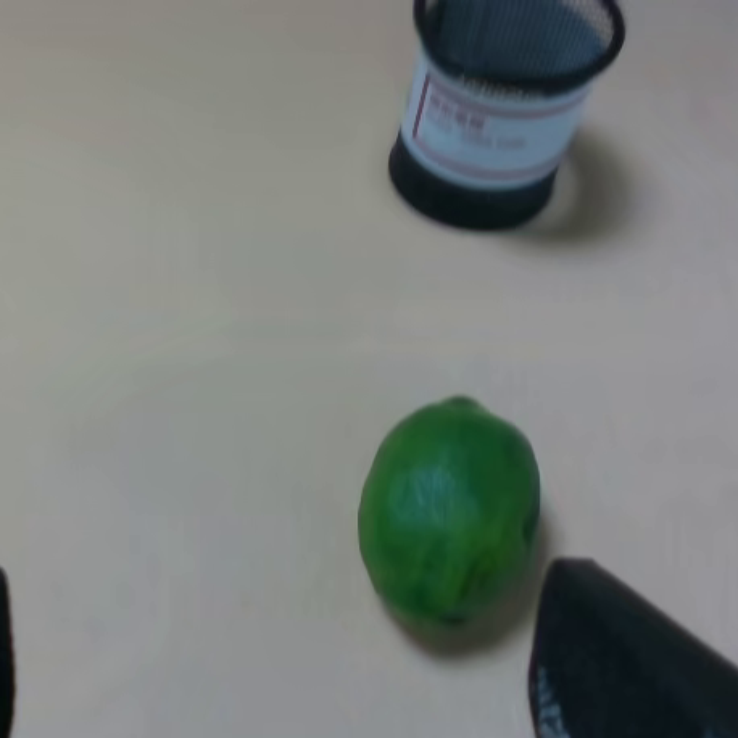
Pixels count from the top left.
<question>How much space is there between your fingertips and the round shiny green lime near x=450, y=513? Roughly is fine. Spell it out.</question>
<answer>eight inches</answer>
